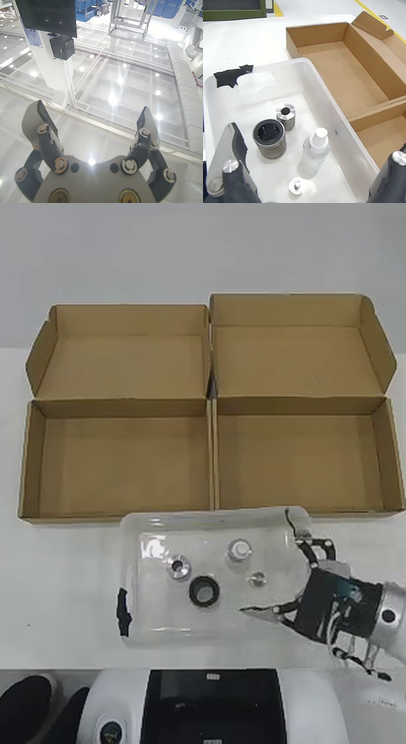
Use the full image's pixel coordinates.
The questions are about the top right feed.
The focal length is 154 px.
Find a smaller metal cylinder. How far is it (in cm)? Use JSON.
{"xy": [285, 117], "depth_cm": 29.3}
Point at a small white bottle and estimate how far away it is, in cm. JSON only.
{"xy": [314, 152], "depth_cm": 21.0}
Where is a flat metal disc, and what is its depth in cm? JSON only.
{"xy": [295, 186], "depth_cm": 23.4}
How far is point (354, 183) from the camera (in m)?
0.274
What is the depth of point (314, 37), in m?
0.481
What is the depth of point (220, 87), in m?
0.278
